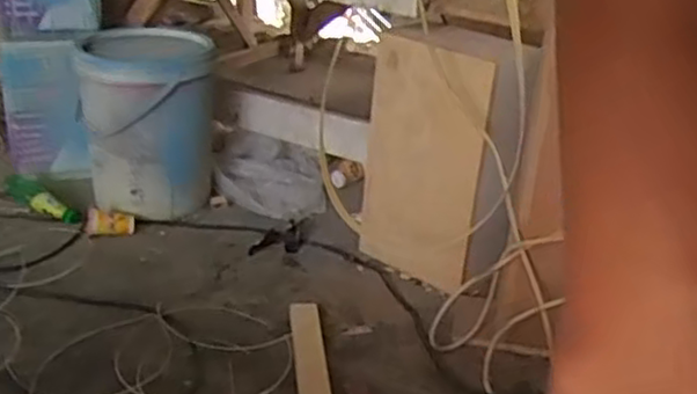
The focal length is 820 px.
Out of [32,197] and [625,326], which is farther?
[32,197]

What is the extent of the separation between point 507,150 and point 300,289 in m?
0.49

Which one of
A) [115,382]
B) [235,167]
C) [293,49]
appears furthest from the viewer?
[293,49]

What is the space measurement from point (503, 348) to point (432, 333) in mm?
132

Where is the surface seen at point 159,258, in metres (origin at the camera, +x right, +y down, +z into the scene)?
(-0.402, 0.131, 1.716)

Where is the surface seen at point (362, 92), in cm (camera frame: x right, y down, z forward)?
(5.0, -37.0, 290.3)

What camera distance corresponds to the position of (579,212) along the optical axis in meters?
0.28

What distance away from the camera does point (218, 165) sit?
1950 mm

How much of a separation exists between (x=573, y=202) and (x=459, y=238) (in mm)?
1318

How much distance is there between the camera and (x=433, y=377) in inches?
54.66

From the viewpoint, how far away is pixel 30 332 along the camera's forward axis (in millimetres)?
1465

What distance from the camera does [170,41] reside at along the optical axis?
1.89 metres

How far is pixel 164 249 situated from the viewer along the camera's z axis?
174.2 centimetres

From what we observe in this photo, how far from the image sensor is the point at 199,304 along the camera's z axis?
153.3 cm

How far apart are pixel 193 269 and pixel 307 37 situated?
143.5 centimetres

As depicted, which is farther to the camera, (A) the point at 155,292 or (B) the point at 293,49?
(B) the point at 293,49

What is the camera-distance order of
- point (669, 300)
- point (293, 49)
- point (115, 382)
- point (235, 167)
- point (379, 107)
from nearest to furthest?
point (669, 300)
point (115, 382)
point (379, 107)
point (235, 167)
point (293, 49)

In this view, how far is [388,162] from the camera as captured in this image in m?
1.59

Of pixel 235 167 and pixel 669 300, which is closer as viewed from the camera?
pixel 669 300

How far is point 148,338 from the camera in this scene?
4.670 feet

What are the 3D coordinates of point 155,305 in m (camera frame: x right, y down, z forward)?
(-0.377, 0.211, 1.576)

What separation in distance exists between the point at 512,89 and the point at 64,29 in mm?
1064

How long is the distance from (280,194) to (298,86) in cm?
95.5
